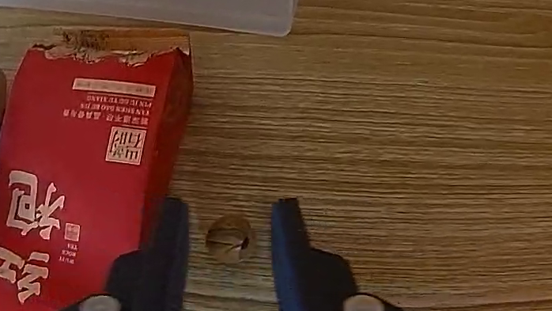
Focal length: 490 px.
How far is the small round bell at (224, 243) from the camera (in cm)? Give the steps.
True span: about 1.5 cm
Edges: (214, 259), (244, 217)
Span in the image = sqrt((244 - 214)^2 + (259 - 217)^2) = 52 px
Depth = focal length * true span / span in the image = 490 * 1.5 / 52 = 14.1 cm
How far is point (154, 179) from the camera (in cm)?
13.7
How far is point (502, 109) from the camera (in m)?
0.15
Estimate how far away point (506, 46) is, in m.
0.18
